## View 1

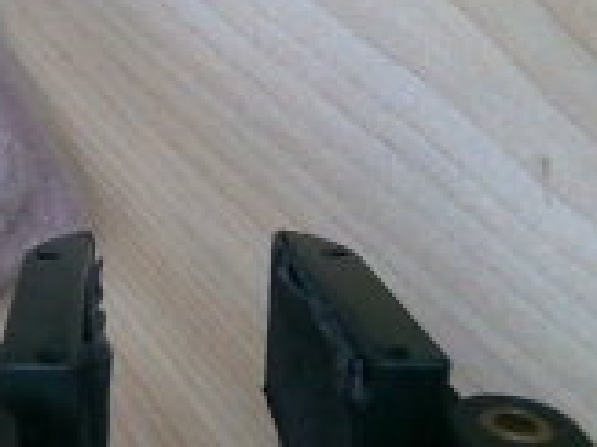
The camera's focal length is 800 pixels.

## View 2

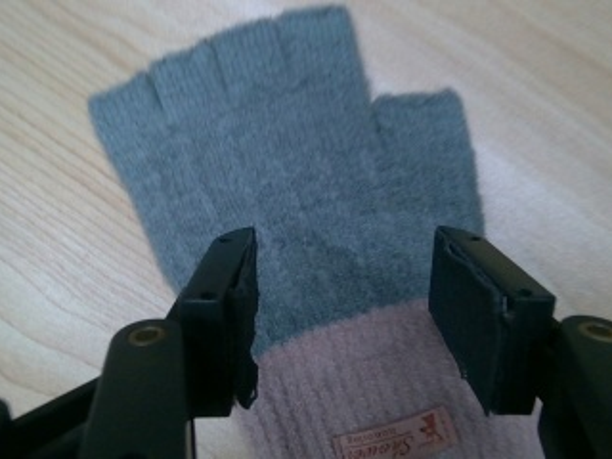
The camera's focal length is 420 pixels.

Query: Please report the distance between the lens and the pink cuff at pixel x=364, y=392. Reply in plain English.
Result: It's about 111 mm away.
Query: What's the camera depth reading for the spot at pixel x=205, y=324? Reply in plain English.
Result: About 70 mm.
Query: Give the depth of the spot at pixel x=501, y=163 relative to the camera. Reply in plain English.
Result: Roughly 132 mm from the viewpoint.
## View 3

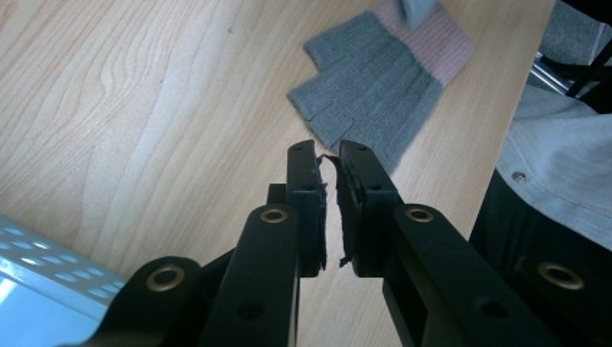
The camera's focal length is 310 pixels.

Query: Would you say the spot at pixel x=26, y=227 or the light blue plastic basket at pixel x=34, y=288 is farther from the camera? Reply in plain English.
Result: I think the spot at pixel x=26, y=227.
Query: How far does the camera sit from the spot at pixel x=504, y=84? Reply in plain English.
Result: Depth: 274 mm.
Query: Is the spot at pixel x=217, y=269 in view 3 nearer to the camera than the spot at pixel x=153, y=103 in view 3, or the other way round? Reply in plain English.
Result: The spot at pixel x=217, y=269 in view 3 is closer.
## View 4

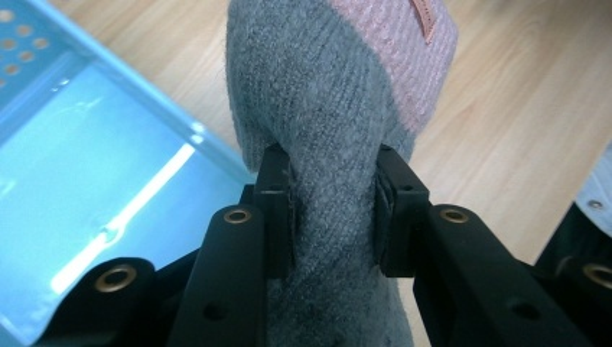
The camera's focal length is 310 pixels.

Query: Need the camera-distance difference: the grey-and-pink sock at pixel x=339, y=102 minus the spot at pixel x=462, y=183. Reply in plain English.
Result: Just about -187 mm.
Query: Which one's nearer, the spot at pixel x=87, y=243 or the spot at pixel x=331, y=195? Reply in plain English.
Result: The spot at pixel x=331, y=195 sits closer.
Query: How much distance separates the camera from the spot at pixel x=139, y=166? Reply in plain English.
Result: 259 mm or so.
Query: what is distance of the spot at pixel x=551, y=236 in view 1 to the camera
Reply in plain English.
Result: Its depth is about 168 mm.
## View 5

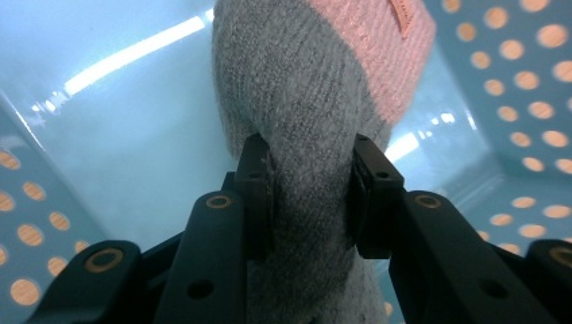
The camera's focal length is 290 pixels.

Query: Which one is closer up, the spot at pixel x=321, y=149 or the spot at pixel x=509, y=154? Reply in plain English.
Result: The spot at pixel x=321, y=149 is in front.
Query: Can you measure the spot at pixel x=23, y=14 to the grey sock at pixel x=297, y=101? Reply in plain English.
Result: About 133 mm, straight-line.
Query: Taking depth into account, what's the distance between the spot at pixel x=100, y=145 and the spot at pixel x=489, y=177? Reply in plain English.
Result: Approximately 214 mm.
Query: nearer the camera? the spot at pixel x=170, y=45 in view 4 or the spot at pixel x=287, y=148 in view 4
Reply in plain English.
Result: Looks like the spot at pixel x=287, y=148 in view 4.
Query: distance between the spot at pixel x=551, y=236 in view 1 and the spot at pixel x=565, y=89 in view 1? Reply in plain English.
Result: Around 30 mm.
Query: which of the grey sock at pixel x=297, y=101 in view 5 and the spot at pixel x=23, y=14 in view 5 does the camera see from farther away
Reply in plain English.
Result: the spot at pixel x=23, y=14 in view 5
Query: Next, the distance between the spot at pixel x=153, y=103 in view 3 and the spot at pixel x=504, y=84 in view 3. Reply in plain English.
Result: About 286 mm.
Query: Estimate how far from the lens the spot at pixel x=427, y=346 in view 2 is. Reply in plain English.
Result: Close to 110 mm.
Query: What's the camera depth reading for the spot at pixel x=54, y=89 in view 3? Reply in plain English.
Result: 196 mm.
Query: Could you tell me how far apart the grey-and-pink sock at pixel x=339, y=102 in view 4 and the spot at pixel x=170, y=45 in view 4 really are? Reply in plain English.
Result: approx 252 mm
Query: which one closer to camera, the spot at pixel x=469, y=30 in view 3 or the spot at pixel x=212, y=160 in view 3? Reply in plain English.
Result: The nearer one is the spot at pixel x=212, y=160 in view 3.
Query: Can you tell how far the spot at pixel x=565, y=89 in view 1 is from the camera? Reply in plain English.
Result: 174 mm.
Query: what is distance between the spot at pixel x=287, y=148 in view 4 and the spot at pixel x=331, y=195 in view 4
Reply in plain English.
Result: Close to 21 mm.
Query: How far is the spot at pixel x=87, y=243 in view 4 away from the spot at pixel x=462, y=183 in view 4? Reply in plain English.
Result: I'd say 316 mm.
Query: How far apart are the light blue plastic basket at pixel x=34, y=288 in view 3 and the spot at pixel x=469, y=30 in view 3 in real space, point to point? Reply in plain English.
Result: It's about 337 mm.
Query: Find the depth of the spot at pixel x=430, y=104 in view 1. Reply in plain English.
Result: The camera is 170 mm from the spot at pixel x=430, y=104 in view 1.
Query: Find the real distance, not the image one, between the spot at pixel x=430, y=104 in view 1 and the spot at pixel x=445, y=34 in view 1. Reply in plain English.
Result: It comes to 15 mm.
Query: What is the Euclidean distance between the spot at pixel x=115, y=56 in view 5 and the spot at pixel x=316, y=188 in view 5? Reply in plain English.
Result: Around 116 mm, point to point.
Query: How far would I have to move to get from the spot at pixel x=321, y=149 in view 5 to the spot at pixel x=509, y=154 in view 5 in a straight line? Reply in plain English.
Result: Roughly 138 mm.
